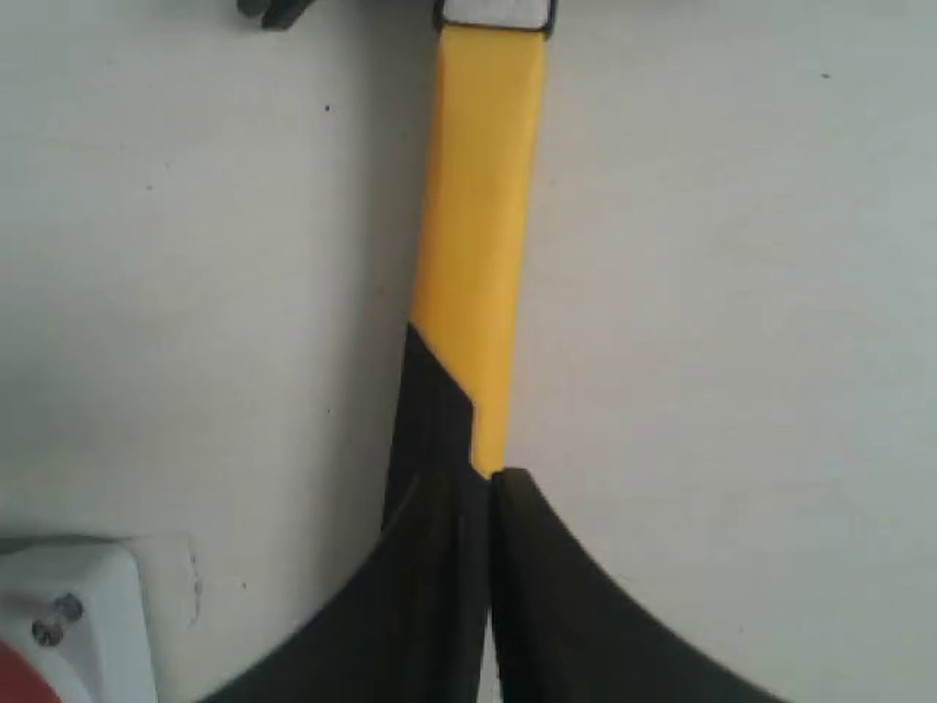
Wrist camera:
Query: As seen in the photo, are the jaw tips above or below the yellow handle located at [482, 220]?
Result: In the photo, the jaw tips are below the yellow handle located at [482, 220].
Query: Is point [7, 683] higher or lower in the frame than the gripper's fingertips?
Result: Point [7, 683] is lower in the frame.
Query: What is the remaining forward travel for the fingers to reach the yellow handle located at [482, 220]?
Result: Roughly 6.0 centimeters.
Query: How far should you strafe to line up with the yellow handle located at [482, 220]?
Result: 0.3 centimeters to the right, approximately.
